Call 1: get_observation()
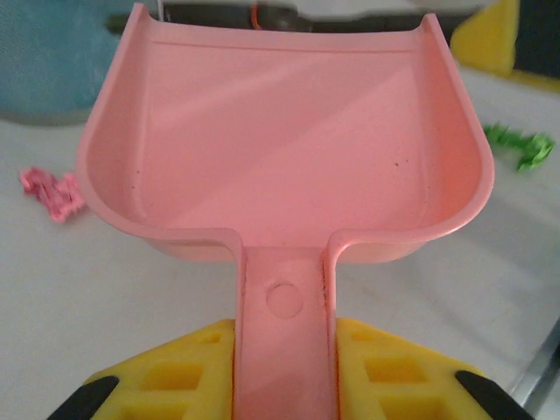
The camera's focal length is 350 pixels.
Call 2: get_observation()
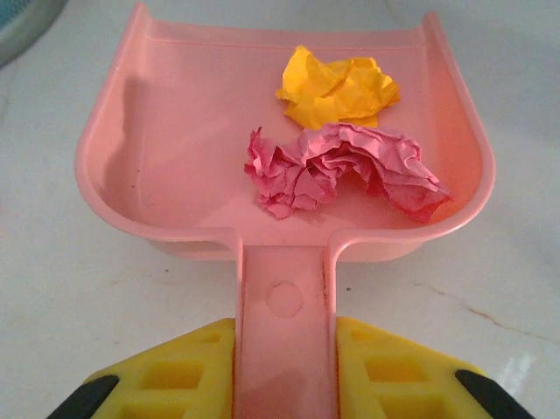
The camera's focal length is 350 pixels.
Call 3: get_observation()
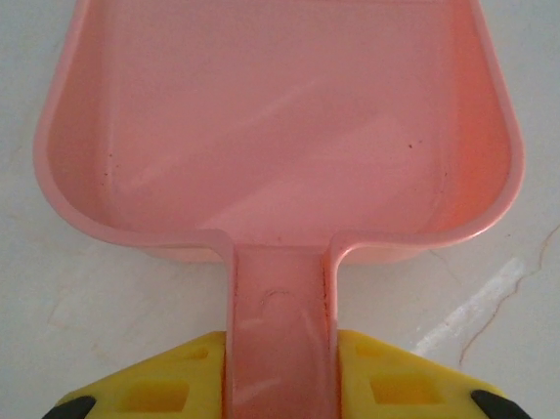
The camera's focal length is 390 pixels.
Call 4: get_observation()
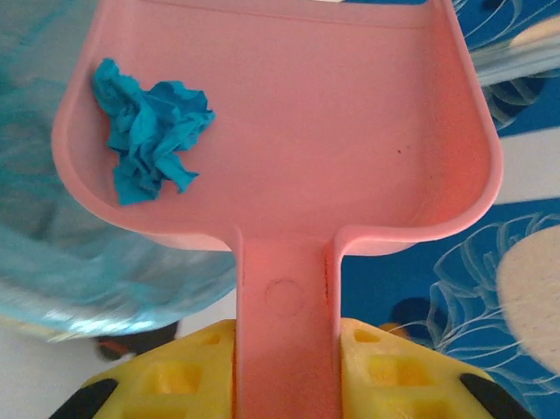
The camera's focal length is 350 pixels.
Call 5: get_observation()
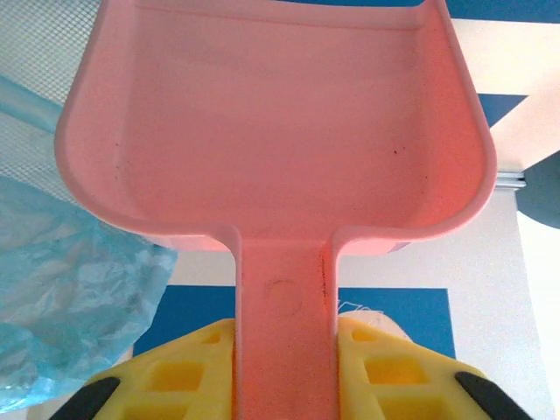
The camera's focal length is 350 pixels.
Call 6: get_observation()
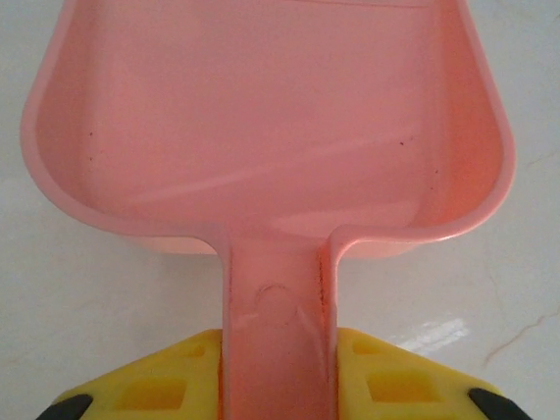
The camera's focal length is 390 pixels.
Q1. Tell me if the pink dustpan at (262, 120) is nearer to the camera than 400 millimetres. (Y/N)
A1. Y.

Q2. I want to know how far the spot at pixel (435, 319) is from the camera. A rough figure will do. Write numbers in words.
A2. One hundred seventy-seven millimetres.

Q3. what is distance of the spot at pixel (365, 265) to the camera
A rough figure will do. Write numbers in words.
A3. One hundred seventy-three millimetres.

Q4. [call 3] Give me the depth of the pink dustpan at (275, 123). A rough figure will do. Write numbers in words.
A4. One hundred forty-five millimetres.

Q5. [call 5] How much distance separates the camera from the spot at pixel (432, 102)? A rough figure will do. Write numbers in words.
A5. One hundred forty-three millimetres.

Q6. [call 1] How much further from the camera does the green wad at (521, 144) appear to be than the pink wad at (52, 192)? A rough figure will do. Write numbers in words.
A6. Ninety millimetres.

